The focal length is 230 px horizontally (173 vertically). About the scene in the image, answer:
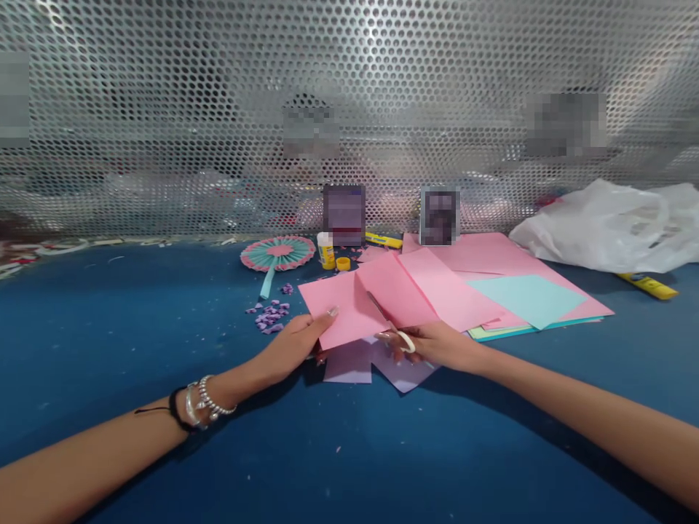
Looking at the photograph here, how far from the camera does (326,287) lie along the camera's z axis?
0.925 feet

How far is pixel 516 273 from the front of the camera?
0.388 m

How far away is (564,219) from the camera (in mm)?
406

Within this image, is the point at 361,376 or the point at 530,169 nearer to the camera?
the point at 361,376

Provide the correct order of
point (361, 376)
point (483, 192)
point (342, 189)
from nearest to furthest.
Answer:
1. point (361, 376)
2. point (342, 189)
3. point (483, 192)

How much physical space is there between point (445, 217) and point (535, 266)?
0.701ft

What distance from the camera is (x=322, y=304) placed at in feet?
0.899

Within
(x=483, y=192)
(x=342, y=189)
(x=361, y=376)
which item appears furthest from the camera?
(x=483, y=192)

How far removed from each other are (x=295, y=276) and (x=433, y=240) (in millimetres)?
298

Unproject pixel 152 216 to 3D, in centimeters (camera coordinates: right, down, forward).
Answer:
(-49.8, -15.2, 62.4)

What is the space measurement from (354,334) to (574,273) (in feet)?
1.501

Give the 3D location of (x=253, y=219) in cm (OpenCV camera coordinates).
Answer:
(-24.5, -14.4, 61.3)

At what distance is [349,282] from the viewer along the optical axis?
0.289m

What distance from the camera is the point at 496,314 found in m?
0.312

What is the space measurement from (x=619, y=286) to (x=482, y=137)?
1148mm

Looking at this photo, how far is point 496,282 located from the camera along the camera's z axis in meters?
0.364

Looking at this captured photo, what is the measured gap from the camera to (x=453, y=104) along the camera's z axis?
1.022 m

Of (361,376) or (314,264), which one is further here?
(314,264)

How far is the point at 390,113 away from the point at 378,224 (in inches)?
37.92

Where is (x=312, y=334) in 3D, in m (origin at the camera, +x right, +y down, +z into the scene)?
(-0.039, 0.103, 0.248)

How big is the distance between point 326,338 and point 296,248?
0.290 metres

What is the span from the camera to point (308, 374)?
26.7cm
